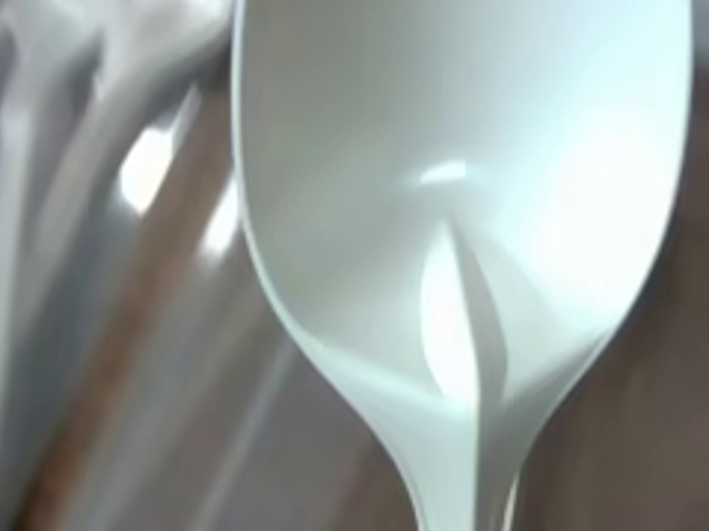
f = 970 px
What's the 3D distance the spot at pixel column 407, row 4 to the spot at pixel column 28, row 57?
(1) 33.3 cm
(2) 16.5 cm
2
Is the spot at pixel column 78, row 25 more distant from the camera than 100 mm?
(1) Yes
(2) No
1
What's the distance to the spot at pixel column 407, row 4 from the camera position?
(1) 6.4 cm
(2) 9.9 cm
2
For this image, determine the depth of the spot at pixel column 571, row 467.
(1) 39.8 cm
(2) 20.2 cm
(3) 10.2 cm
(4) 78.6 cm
2
